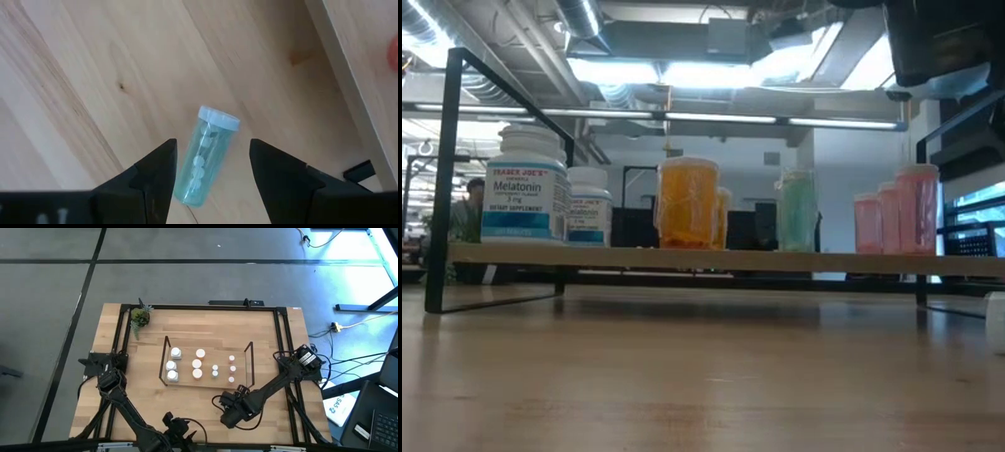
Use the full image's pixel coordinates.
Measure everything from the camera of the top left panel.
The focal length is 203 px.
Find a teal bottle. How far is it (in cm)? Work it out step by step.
Pixel: (204, 157)
Edge pixels: (187, 152), (221, 164)
Apparent size = sqrt((221 - 187)**2 + (164 - 152)**2) = 36 px
Physical size ~ 2.5 cm
Depth = focal length * physical size / apparent size = 203 * 2.5 / 36 = 14.1 cm
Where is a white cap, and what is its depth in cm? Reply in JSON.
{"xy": [218, 118], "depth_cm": 12.6}
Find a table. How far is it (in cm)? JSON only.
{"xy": [81, 93], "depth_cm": 14.0}
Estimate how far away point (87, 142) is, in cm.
14.5
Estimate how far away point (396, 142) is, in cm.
10.0
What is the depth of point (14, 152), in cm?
14.5
